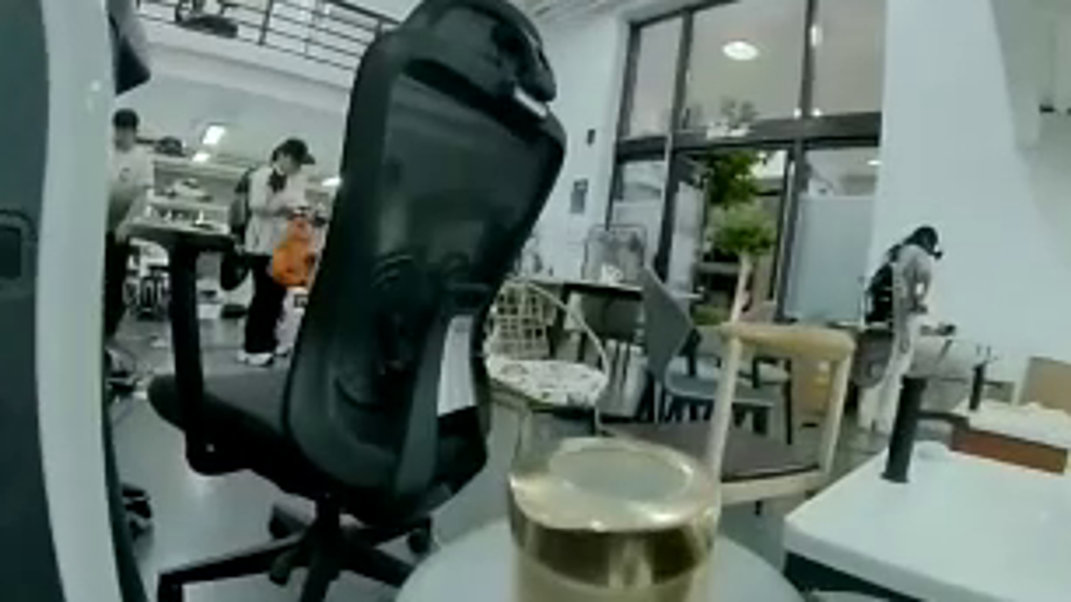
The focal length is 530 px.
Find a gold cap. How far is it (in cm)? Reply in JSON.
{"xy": [614, 526], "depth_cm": 5.9}
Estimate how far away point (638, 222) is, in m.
6.209
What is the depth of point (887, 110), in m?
4.051
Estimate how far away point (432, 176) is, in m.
0.704
